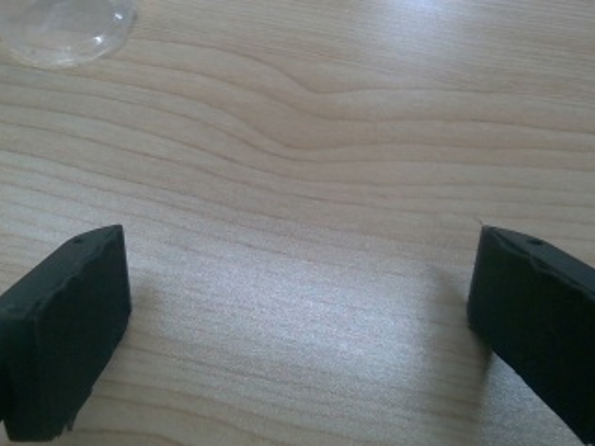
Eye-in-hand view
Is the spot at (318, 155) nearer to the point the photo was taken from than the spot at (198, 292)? no
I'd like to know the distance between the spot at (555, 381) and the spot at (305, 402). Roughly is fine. 5 centimetres
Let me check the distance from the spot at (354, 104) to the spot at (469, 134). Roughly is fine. 4 centimetres
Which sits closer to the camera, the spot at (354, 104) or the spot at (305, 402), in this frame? the spot at (305, 402)
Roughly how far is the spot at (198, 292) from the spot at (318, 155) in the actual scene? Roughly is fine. 6 centimetres
